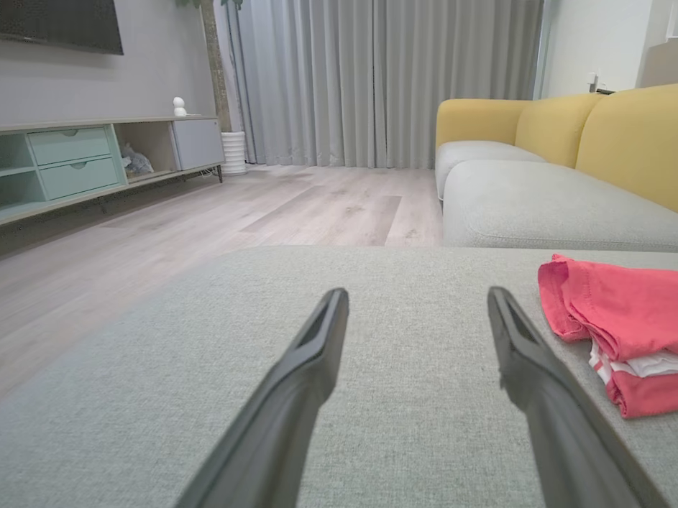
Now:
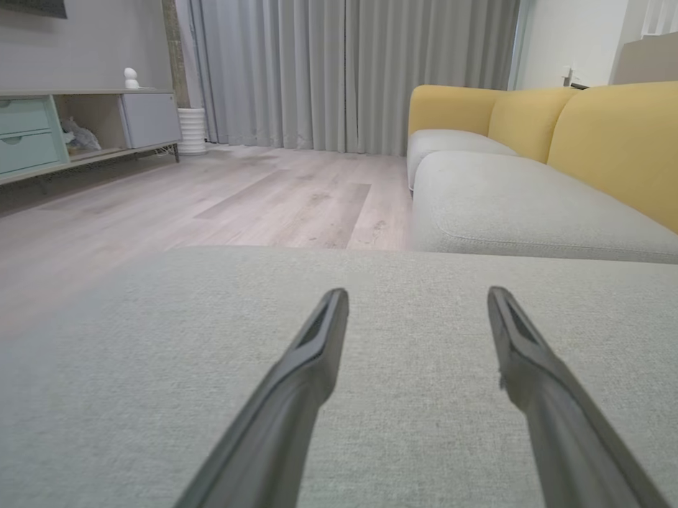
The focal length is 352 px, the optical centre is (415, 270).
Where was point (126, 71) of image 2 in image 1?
[175, 100]
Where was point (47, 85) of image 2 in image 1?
[106, 115]
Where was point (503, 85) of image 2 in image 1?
[528, 95]
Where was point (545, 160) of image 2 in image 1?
[573, 165]
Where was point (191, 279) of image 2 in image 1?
[263, 269]
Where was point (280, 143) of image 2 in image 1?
[314, 161]
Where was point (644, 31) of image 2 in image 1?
[669, 34]
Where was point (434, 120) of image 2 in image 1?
[461, 132]
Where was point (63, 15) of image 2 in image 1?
[120, 52]
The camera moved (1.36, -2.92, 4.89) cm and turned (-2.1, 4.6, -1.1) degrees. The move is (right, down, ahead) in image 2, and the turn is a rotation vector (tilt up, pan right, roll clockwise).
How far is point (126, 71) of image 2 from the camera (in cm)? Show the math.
Match in image 1: (175, 100)
Lens distortion: too large to triangulate
Estimated depth ≈ 220.2 cm
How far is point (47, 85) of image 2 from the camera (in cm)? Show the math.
Match in image 1: (106, 115)
Lens distortion: too large to triangulate
Estimated depth ≈ 180.2 cm
